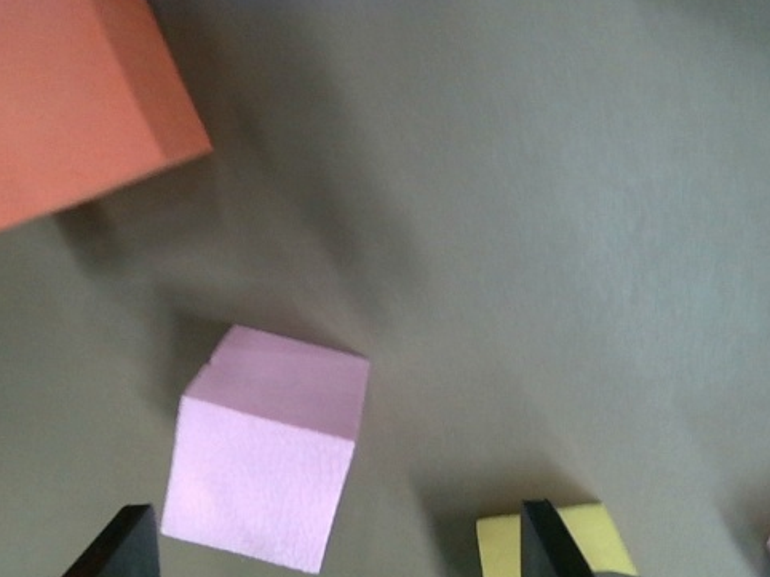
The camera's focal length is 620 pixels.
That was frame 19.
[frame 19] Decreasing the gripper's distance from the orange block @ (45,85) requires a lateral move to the left.
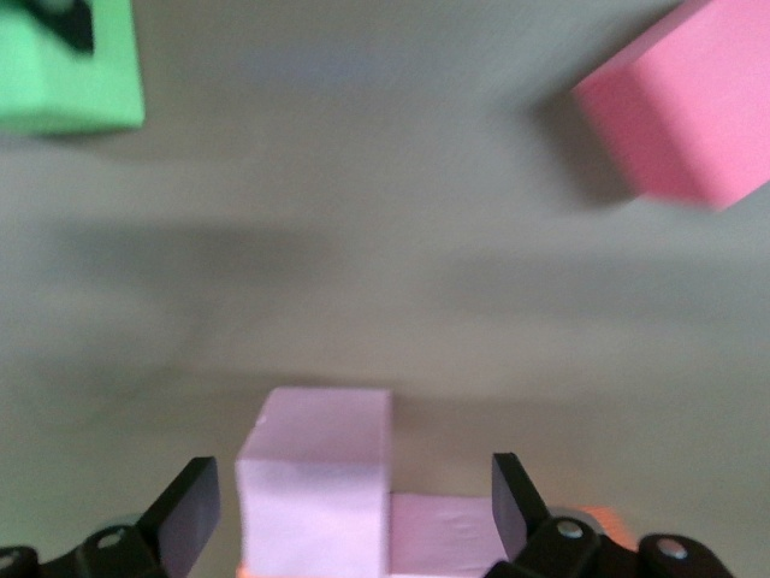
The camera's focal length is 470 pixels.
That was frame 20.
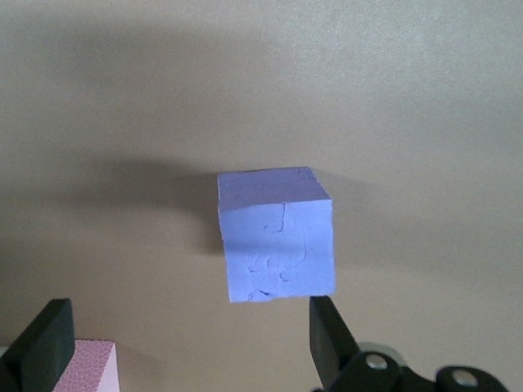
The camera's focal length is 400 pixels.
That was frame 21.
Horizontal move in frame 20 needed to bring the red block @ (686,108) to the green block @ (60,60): left.
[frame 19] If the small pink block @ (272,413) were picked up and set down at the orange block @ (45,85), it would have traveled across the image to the left.
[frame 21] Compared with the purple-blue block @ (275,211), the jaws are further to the left in the image.
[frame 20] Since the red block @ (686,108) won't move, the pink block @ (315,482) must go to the right in the image to meet it.
